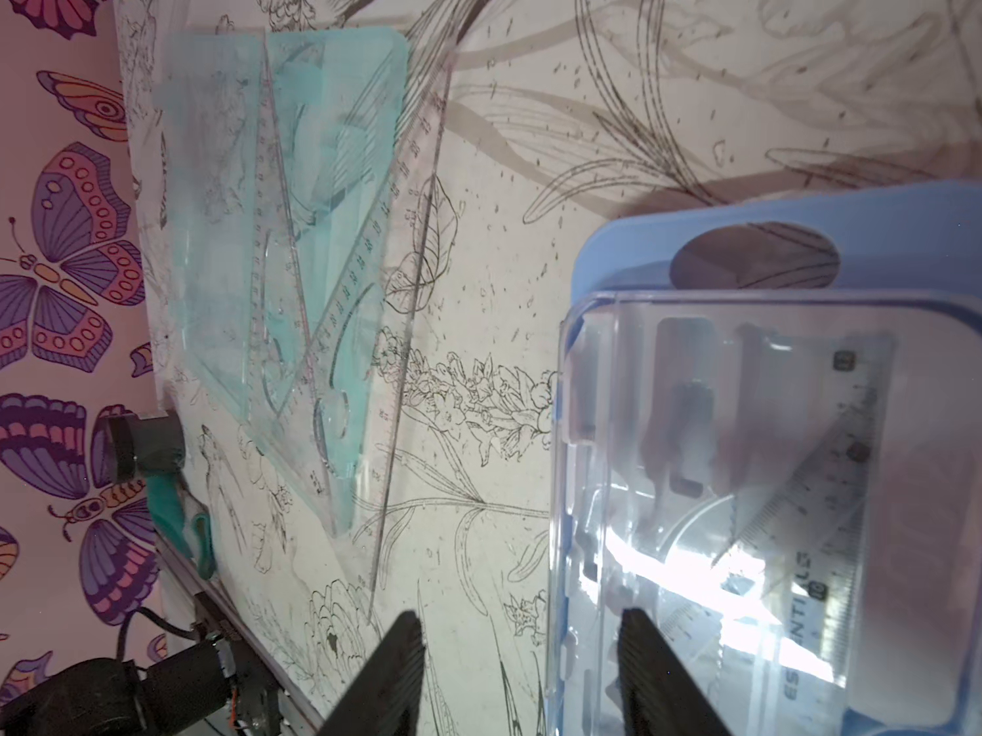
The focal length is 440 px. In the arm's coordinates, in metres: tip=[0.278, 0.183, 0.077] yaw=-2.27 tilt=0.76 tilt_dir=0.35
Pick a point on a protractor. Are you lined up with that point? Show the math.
Protractor: at (698, 525)
Going straight down, the gripper lands at: (630, 547)
Error right in the picture ≈ 0.019 m
Error up in the picture ≈ 0.012 m
Picture right, in the arm's axes = (cos(yaw), sin(yaw)) = (cos(-2.27), sin(-2.27)) = (-0.644, -0.765)
Picture up, in the arm's axes = (-sin(yaw), cos(yaw)) = (0.765, -0.644)
Move = error right × picture right + error up × picture up = 0.019 × (-0.644, -0.765) + 0.012 × (0.765, -0.644) = (-0.003, -0.022) m
Goal = tip + move = (0.278, 0.183) + (-0.003, -0.022) = (0.275, 0.161) m
Distance to move = √((-0.003)² + (-0.022)²) = 0.022 m
Lined up (within 0.02 m)? 0.022 ≥ 0.02, so no
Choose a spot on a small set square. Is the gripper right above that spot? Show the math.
Small set square: at (806, 477)
Going straight down, the gripper lands at: (630, 547)
Error right in the picture ≈ 0.043 m
Error up in the picture ≈ 0.030 m
Picture right, in the arm's axes = (cos(yaw), sin(yaw)) = (cos(-2.27), sin(-2.27)) = (-0.644, -0.765)
Picture up, in the arm's axes = (-sin(yaw), cos(yaw)) = (0.765, -0.644)
Move = error right × picture right + error up × picture up = 0.043 × (-0.644, -0.765) + 0.030 × (0.765, -0.644) = (-0.005, -0.052) m
Goal = tip + move = (0.278, 0.183) + (-0.005, -0.052) = (0.273, 0.131) m
Distance to move = √((-0.005)² + (-0.052)²) = 0.052 m
Lined up (within 0.02 m)? 0.052 ≥ 0.02, so no
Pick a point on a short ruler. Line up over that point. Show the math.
Short ruler: at (847, 579)
Going straight down, the gripper lands at: (630, 547)
Error right in the picture ≈ 0.053 m
Error up in the picture ≈ 0.009 m, ignoring height (the point only appears below the landing spot because of the viewpoint)
Picture right, in the arm's axes = (cos(yaw), sin(yaw)) = (cos(-2.27), sin(-2.27)) = (-0.644, -0.765)
Picture up, in the arm's axes = (-sin(yaw), cos(yaw)) = (0.765, -0.644)
Move = error right × picture right + error up × picture up = 0.053 × (-0.644, -0.765) + 0.009 × (0.765, -0.644) = (-0.027, -0.046) m
Goal = tip + move = (0.278, 0.183) + (-0.027, -0.046) = (0.251, 0.137) m
Distance to move = √((-0.027)² + (-0.046)²) = 0.053 m
Lined up to begin with (within 0.02 m)? 0.053 ≥ 0.02, so no
